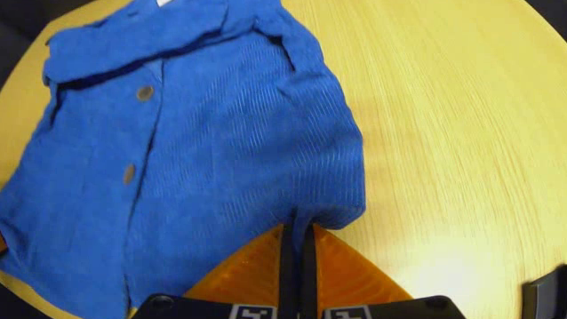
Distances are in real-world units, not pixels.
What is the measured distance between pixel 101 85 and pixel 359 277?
0.401m

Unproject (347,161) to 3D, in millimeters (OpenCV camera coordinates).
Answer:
(47, 2, 210)

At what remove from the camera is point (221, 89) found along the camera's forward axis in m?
0.285

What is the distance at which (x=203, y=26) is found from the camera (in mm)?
333

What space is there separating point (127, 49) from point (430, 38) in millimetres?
412

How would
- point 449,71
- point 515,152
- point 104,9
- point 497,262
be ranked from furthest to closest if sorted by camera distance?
point 104,9
point 449,71
point 515,152
point 497,262

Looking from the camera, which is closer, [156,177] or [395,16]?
[156,177]

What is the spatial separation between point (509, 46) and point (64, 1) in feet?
3.267

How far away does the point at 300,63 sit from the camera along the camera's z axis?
0.269 metres

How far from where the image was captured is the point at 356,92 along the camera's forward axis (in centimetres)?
25.5

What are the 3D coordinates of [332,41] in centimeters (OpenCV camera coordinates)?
(5.6, -15.0, 29.4)

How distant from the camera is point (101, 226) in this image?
229mm

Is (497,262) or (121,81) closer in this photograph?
(497,262)

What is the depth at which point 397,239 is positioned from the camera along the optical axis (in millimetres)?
189

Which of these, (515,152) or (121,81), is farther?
(121,81)

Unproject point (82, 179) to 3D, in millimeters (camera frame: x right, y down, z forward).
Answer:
(-224, 35, 262)

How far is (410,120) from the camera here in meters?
0.230

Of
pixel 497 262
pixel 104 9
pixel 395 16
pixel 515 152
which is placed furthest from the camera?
pixel 104 9

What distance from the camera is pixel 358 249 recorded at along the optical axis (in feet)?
0.632

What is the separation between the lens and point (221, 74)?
297 millimetres

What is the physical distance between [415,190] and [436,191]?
1.8 centimetres

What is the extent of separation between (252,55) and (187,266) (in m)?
0.252

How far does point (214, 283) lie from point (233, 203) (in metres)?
0.123
